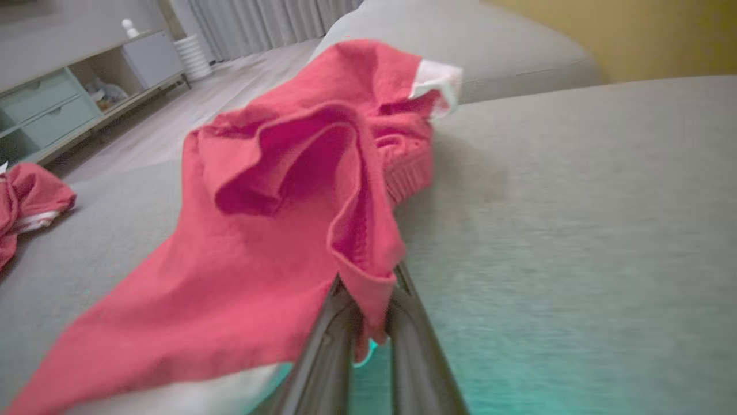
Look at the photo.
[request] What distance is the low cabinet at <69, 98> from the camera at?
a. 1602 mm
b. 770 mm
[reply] a. 1602 mm
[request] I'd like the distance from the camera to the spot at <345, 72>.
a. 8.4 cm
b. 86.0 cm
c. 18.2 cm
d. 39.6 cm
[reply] c. 18.2 cm
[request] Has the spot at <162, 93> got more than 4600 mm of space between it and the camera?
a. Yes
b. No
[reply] b. No
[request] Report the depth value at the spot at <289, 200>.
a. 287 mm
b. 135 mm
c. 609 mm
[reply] b. 135 mm
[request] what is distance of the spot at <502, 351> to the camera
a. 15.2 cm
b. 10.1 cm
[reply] b. 10.1 cm
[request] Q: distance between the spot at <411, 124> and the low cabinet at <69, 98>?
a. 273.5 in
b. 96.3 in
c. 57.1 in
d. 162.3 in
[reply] b. 96.3 in
